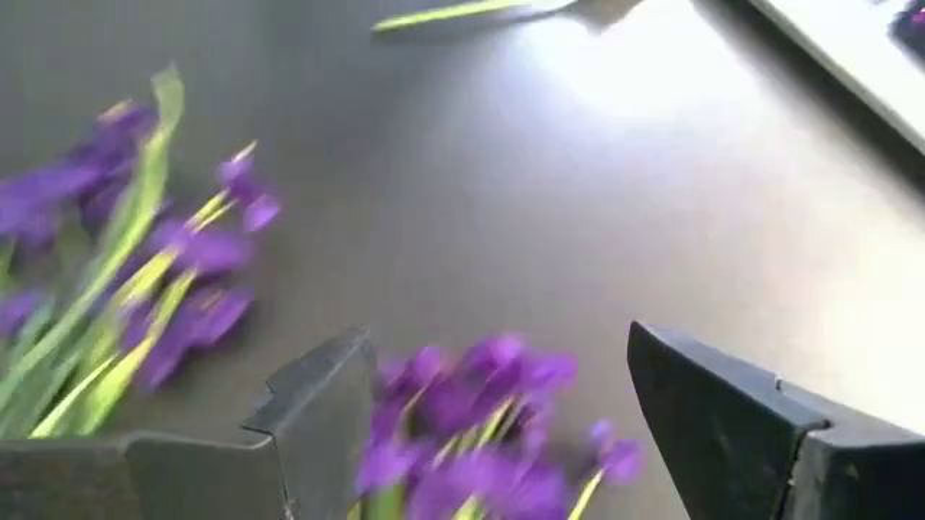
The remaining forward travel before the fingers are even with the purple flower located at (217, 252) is 8 cm.
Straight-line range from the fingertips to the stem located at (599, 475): 13 cm.
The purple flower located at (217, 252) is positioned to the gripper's left.
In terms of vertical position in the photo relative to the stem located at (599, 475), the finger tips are further up.
